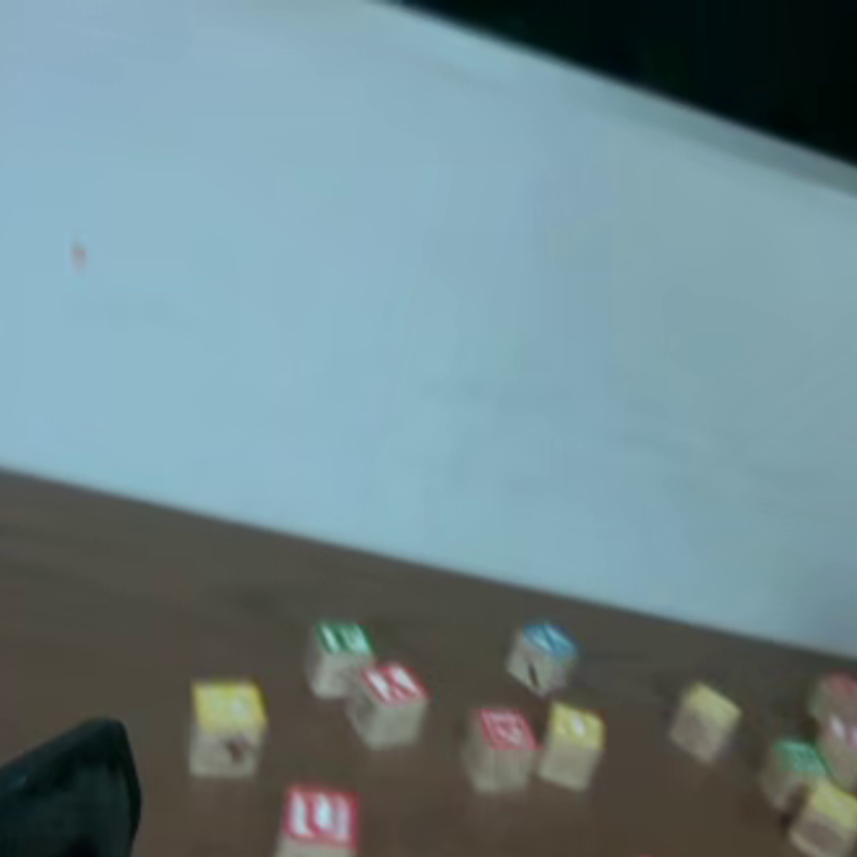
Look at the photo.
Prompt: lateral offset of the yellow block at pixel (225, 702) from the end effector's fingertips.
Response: left 14.8 cm

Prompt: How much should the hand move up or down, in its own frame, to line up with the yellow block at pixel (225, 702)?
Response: down 21.0 cm

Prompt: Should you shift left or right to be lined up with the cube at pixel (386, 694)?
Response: left

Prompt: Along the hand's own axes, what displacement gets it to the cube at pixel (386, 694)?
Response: left 7.7 cm, down 23.6 cm and forward 28.5 cm

